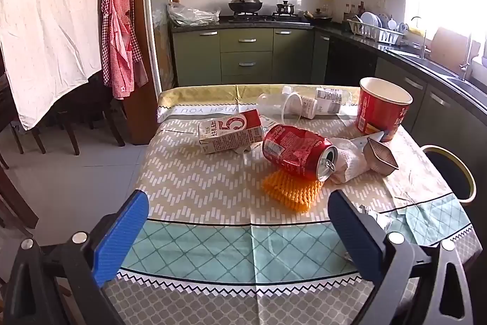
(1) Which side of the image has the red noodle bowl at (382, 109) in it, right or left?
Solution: right
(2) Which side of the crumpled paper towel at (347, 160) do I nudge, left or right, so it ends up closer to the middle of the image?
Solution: right
